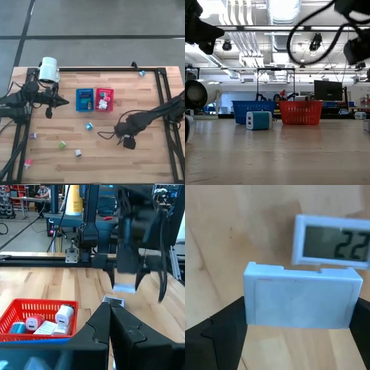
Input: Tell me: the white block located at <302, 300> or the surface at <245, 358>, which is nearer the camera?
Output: The white block located at <302, 300>
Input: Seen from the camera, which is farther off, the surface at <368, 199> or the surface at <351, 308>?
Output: The surface at <368, 199>
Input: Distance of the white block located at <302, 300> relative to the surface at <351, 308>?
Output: ~1.1 inches
